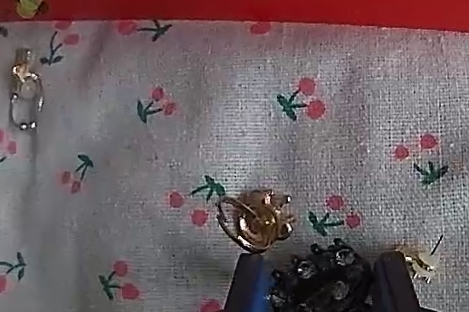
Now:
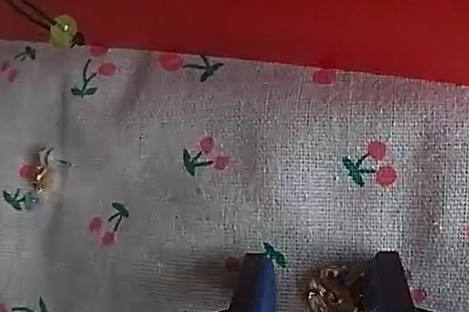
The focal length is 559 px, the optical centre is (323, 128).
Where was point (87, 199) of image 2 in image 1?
[55, 155]
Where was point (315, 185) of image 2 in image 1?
[252, 121]
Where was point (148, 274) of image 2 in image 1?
[110, 216]
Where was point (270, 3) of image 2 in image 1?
out of view
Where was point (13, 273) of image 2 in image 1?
out of view
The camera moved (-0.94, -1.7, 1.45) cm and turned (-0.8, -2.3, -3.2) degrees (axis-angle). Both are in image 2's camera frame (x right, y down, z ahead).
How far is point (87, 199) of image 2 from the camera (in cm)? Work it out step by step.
In image 1: (55, 155)
Lens distortion: too large to triangulate
Depth ≈ 13.5 cm
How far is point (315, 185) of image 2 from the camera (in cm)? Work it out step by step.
In image 1: (252, 121)
Lens distortion: small
Corrected for the turn = (252, 121) rotated by (0.8, 2.3, 3.2) degrees = (275, 110)
Disparity in y = 110 - 185 = -75 px
Pixels from centre = 110 - 128 = -18 px
Depth = (focal length × move down - pixels from centre × move ahead) / disparity = (559 × (-1.7) - (-18) × 1.45) / (-75) = (-950.3 - (-26.1)) / (-75) = -924.2 / (-75) = 12.3 cm
